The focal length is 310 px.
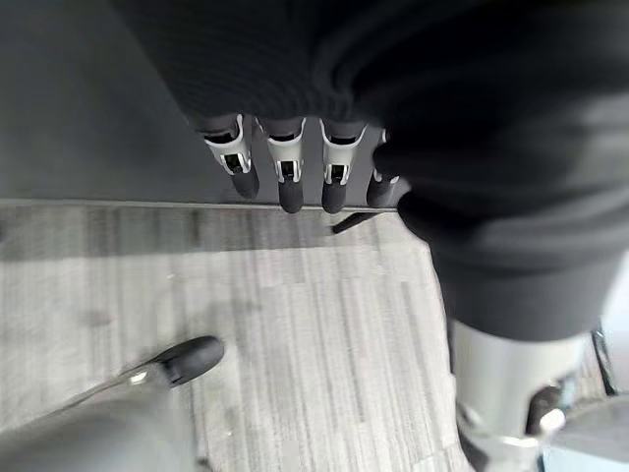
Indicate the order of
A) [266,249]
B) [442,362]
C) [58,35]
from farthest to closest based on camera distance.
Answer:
[442,362]
[266,249]
[58,35]

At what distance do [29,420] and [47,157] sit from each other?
45.9 cm

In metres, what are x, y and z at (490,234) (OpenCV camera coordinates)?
(0.034, -0.004, 0.061)

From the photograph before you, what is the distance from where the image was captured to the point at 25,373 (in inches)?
18.91

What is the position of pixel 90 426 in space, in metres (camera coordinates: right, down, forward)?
(-0.147, 0.109, 0.197)

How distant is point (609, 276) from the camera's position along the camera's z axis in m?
0.06

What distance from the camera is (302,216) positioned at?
76.0 centimetres

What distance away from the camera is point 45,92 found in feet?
0.66

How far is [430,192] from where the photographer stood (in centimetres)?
6.9

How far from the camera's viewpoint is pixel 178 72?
0.08 meters

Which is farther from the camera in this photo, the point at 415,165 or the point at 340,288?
the point at 340,288

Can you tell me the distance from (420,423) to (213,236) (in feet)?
2.29

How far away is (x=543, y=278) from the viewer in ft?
0.21

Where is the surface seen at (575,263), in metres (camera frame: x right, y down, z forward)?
(0.050, 0.001, 0.060)

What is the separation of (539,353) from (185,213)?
662mm

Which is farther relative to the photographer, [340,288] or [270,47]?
[340,288]

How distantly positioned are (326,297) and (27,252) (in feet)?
1.86

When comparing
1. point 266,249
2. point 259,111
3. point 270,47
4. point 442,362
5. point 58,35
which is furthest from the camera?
point 442,362

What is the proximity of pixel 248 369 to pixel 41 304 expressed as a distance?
0.37 metres

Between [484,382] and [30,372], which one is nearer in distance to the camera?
[484,382]

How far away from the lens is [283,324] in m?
0.68

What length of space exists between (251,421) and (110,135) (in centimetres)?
56.2

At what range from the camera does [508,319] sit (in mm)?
72
